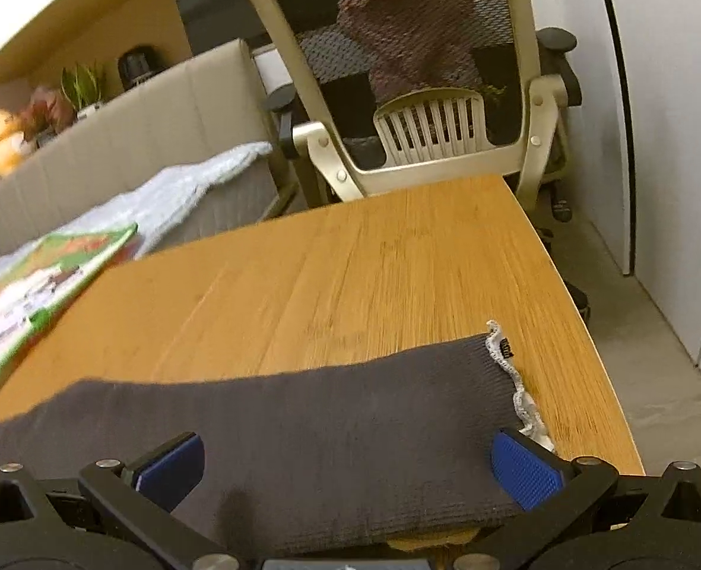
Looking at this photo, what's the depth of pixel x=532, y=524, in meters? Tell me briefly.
I'd say 0.061 metres.

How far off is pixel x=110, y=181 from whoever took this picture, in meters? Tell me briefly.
Pixel x=110, y=181 sits about 1.370 metres away.

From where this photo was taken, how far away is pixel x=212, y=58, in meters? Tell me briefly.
Pixel x=212, y=58 sits about 1.155 metres away.

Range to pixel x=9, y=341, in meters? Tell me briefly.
Close to 0.393 metres.

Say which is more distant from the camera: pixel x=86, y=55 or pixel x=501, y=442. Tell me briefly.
pixel x=86, y=55

